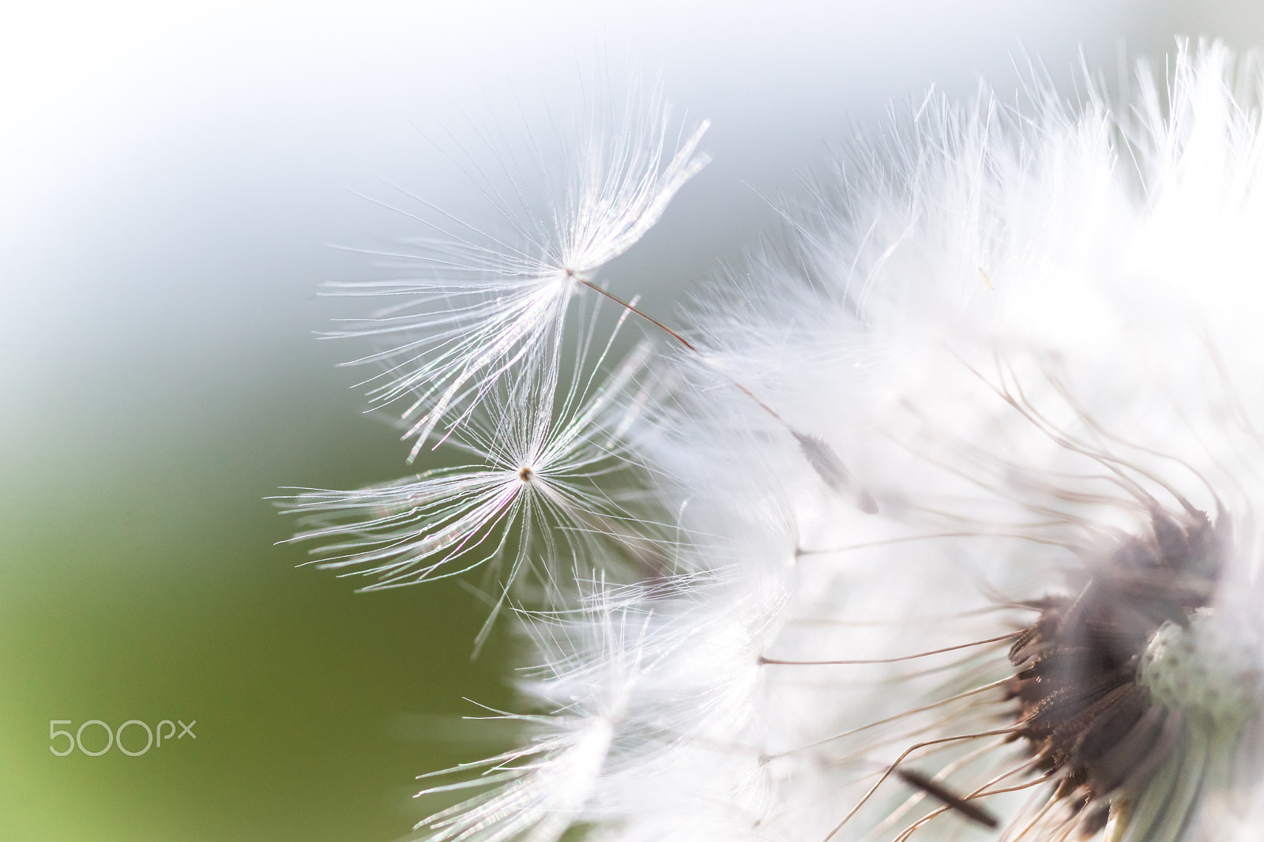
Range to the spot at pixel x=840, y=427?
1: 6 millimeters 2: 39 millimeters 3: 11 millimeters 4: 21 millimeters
2
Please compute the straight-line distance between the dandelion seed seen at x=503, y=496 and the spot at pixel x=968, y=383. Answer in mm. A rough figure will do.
16 millimeters.
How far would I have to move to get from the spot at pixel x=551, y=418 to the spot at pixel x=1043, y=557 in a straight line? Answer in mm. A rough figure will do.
17 millimeters.
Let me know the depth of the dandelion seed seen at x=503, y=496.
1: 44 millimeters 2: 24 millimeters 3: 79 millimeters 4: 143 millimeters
1
